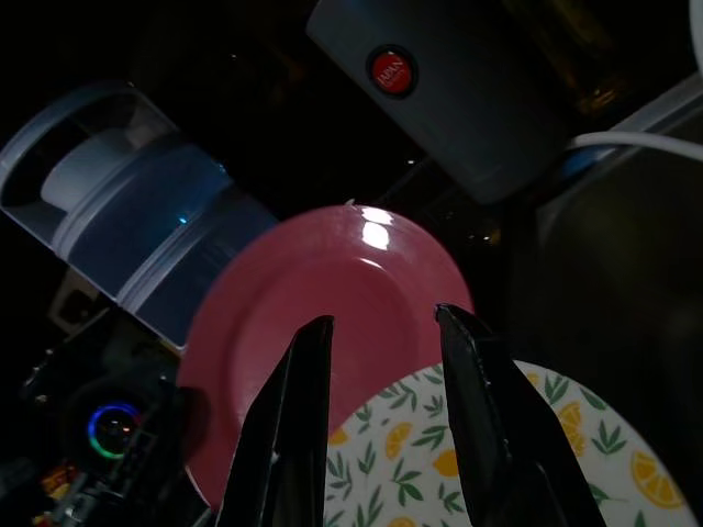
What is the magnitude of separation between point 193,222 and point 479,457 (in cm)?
50.1

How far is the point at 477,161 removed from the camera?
404 millimetres

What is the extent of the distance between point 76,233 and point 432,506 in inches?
20.24

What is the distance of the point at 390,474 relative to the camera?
0.185m

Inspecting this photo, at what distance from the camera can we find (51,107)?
0.507 meters

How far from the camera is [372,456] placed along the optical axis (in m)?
0.190

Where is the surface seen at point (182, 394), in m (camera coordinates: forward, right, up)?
(0.305, -0.113, -0.096)

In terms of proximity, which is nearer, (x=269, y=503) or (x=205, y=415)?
(x=269, y=503)

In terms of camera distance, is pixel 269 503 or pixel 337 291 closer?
pixel 269 503

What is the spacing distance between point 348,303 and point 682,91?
306mm

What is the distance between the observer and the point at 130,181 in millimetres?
521

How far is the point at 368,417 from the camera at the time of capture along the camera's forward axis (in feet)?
0.641

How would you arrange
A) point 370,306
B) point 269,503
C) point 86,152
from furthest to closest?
1. point 86,152
2. point 370,306
3. point 269,503

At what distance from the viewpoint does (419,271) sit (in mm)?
275

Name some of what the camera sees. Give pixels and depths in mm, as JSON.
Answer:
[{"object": "pink plate", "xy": [328, 295], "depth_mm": 315}]

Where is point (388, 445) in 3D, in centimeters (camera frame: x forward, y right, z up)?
(18.6, 1.7, -8.0)

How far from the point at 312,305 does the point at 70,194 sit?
0.366 m

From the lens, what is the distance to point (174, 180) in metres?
0.552
